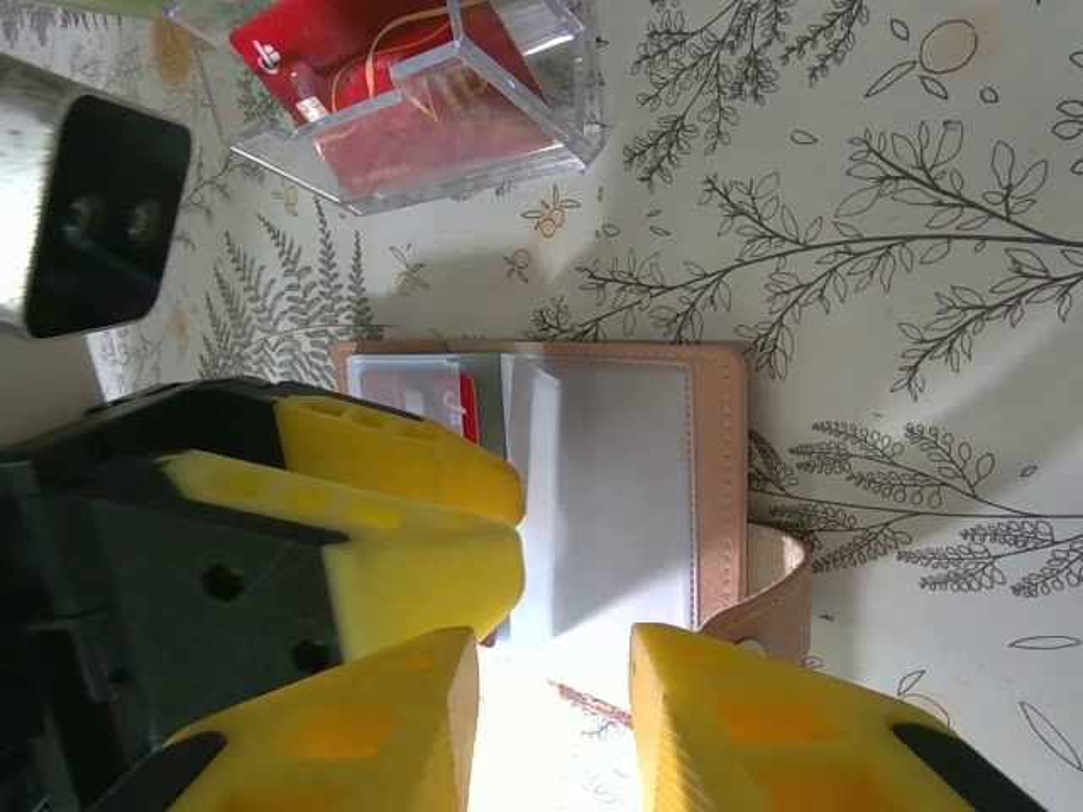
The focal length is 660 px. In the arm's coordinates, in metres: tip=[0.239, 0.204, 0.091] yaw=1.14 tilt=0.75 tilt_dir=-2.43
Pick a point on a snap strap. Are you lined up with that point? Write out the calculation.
Snap strap: at (770, 592)
Where the gripper would land if lowered straight down: (769, 517)
Error right in the picture ≈ 0.012 m
Error up in the picture ≈ -0.004 m
Picture right, in the arm's axes = (cos(yaw), sin(yaw)) = (cos(1.14), sin(1.14)) = (0.418, 0.909)
Picture up, in the arm's axes = (-sin(yaw), cos(yaw)) = (-0.909, 0.418)
Move = error right × picture right + error up × picture up = 0.012 × (0.418, 0.909) + (-0.004) × (-0.909, 0.418) = (0.009, 0.009) m
New position = tip + move = (0.239, 0.204) + (0.009, 0.009) = (0.248, 0.213) m
Distance to move = √(0.009² + 0.009²) = 0.013 m
Lined up (within 0.02 m)? 0.013 < 0.02, so yes
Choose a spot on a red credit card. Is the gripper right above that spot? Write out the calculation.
Red credit card: at (461, 403)
Where the gripper would land if lowered straight down: (769, 517)
Error right in the picture ≈ -0.089 m
Error up in the picture ≈ 0.021 m
Picture right, in the arm's axes = (cos(yaw), sin(yaw)) = (cos(1.14), sin(1.14)) = (0.418, 0.909)
Picture up, in the arm's axes = (-sin(yaw), cos(yaw)) = (-0.909, 0.418)
Move = error right × picture right + error up × picture up = -0.089 × (0.418, 0.909) + 0.021 × (-0.909, 0.418) = (-0.056, -0.072) m
New position = tip + move = (0.239, 0.204) + (-0.056, -0.072) = (0.183, 0.132) m
Distance to move = √((-0.056)² + (-0.072)²) = 0.091 m
Lined up (within 0.02 m)? 0.091 ≥ 0.02, so no
